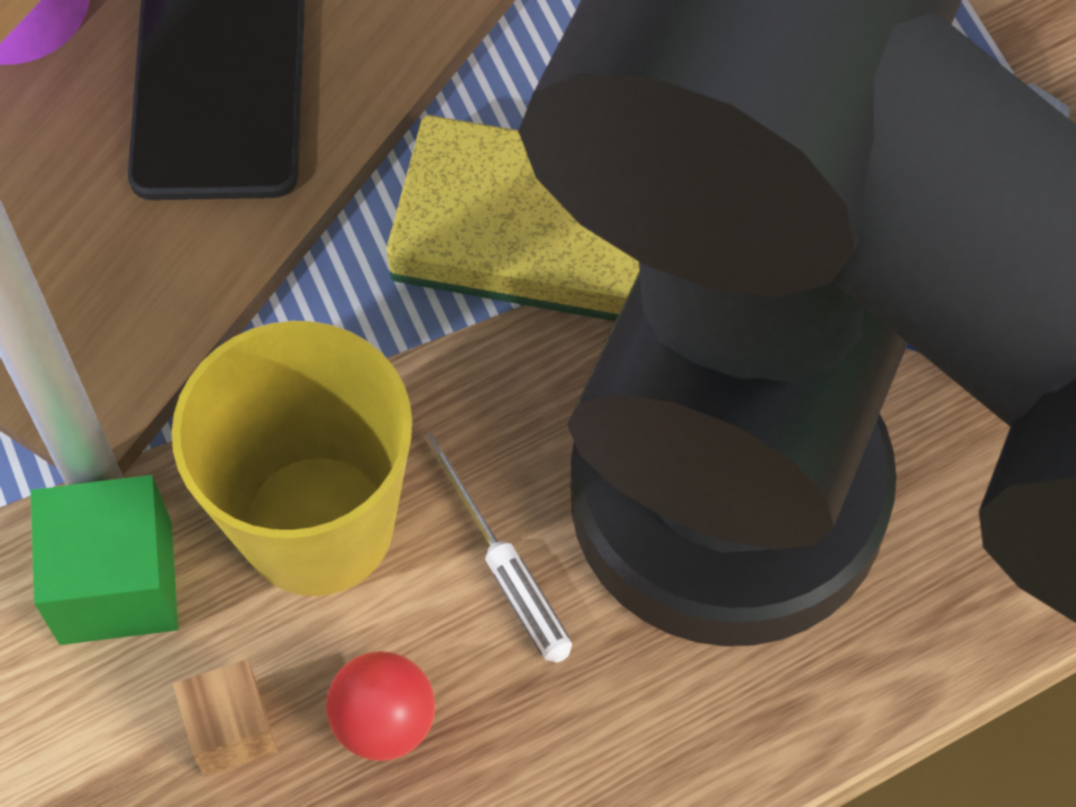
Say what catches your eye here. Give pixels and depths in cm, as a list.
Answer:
- cup (298, 451): 86.2 cm
- sponge (498, 228): 88.9 cm

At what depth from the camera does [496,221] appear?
89.0 cm

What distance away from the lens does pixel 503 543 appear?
844 mm

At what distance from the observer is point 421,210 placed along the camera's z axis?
893 millimetres

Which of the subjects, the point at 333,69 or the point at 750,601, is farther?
the point at 333,69

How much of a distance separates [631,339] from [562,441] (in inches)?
6.62

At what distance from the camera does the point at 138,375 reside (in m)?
0.875

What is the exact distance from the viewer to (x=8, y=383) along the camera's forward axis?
0.874m

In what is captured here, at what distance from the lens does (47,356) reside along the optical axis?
73.8 centimetres

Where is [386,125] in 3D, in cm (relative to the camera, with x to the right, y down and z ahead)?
(-6.4, -11.7, 92.5)

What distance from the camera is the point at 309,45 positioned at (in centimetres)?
94.3

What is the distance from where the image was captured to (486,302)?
90.2 centimetres

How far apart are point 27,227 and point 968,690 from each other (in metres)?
0.421

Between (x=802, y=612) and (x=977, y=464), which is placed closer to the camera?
(x=802, y=612)

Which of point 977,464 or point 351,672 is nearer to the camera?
point 351,672

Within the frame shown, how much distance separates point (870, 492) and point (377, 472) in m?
0.189

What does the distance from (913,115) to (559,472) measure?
341 mm

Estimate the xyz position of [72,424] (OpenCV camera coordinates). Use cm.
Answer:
(-16.6, 0.7, 78.3)
